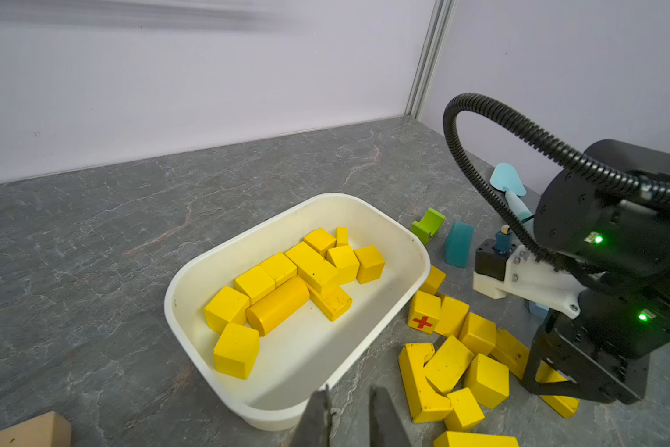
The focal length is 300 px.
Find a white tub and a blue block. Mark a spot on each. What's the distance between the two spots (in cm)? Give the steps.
White tub: pixel (311, 349), depth ≈ 29.6 cm
Blue block: pixel (458, 245), depth ≈ 41.6 cm
Offset in the image plane ≈ 21.5 cm
Depth offset = 41.6 - 29.6 = 12.0 cm
Distance = √(offset in the image plane² + depth offset²) = √(21.5² + 12.0²) = 24.6 cm
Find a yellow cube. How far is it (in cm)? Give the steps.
Location: (235, 349)
Opposite edges: (216, 344), (256, 356)
Size in the image = √((256 - 216)² + (356 - 344)²) = 42 px
True size ≈ 3.5 cm
Distance = focal length × true size / size in the image = 300 × 3.5 / 42 = 25.0 cm
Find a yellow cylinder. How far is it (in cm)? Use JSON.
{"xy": [285, 300], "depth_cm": 30.1}
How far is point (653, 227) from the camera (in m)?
0.150
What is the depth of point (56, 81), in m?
0.394
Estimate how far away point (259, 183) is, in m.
0.480
